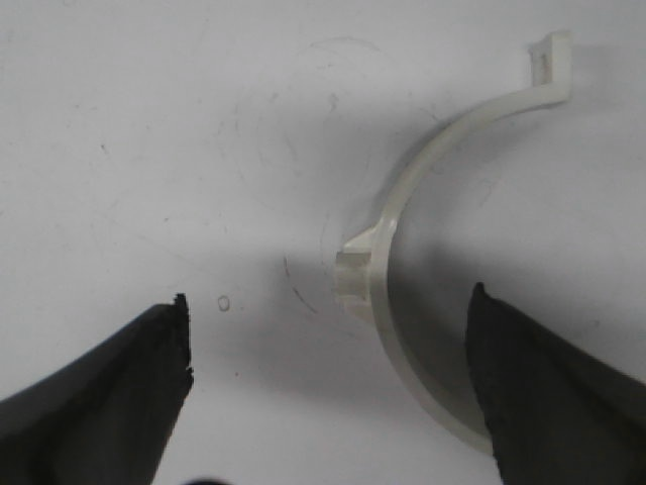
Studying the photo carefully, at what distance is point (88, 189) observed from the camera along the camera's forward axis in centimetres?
19.0

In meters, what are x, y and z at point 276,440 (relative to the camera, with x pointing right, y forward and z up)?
(-0.018, 0.189, -0.083)

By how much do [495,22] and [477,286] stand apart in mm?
93

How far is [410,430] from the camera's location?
0.18 m

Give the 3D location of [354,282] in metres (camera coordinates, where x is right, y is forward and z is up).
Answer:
(0.010, 0.165, -0.021)

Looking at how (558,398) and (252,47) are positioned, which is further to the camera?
(252,47)

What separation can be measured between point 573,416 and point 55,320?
186 mm

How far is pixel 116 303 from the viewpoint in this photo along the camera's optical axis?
0.629 feet

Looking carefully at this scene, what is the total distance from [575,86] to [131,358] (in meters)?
0.16

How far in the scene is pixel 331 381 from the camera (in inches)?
7.28

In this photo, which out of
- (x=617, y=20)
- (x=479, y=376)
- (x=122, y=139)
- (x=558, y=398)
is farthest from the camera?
(x=122, y=139)

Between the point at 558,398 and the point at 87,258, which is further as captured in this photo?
the point at 87,258

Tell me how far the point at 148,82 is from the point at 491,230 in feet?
0.45

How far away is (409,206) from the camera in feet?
0.58

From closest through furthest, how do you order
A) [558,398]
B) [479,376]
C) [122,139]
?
[558,398] → [479,376] → [122,139]

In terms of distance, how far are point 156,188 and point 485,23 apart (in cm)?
13.1

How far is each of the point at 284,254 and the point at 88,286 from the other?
0.08 metres

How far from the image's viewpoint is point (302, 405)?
0.19 metres

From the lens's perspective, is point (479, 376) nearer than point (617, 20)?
Yes

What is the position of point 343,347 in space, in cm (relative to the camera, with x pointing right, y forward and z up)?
(0.7, 18.4, -4.7)

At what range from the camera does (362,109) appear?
0.18m

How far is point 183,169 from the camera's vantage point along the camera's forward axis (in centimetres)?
18.5

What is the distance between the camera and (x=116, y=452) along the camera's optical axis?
84mm
